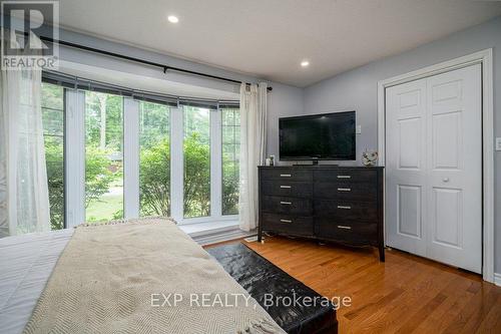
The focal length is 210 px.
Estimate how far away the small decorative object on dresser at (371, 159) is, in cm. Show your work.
Opposite edges: (361, 158), (378, 158)
Actual size ≈ 18.6 cm
Apparent size = 378 − 361 = 17 px
Depth = focal length × actual size / apparent size = 210 × 18.6 / 17 = 229.8 cm
